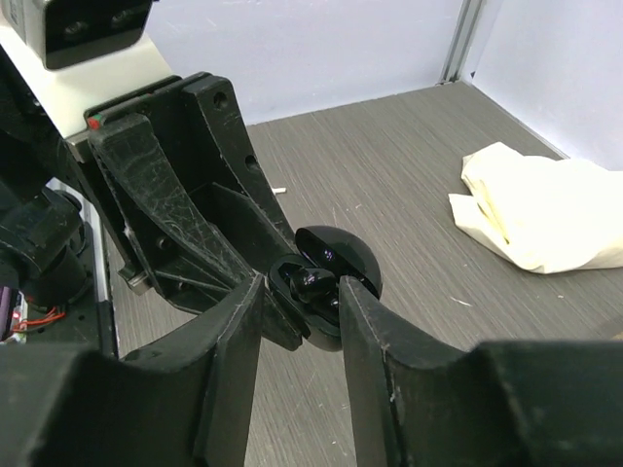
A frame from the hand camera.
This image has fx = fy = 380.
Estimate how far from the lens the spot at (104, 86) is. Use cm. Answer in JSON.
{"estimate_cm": 16}

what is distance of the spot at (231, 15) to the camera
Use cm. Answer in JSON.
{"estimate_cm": 58}

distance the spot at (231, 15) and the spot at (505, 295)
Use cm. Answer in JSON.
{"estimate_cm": 55}

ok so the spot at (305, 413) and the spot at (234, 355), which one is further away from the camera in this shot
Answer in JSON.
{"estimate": "spot at (305, 413)"}

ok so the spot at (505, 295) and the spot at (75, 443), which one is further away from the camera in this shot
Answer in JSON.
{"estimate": "spot at (505, 295)"}

